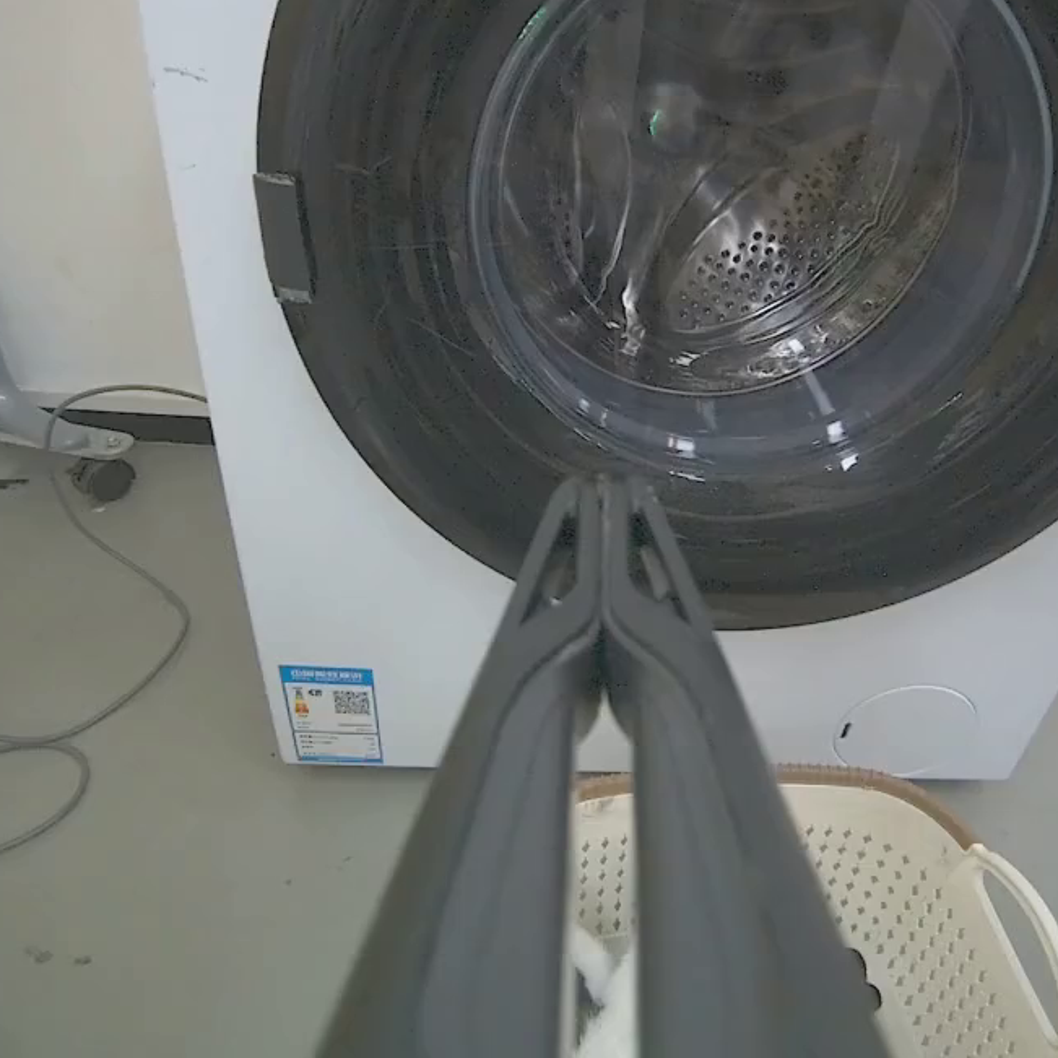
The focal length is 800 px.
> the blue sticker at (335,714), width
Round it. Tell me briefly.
A gripper closing on the blue sticker at (335,714) needs an opening of about 0.07 meters.
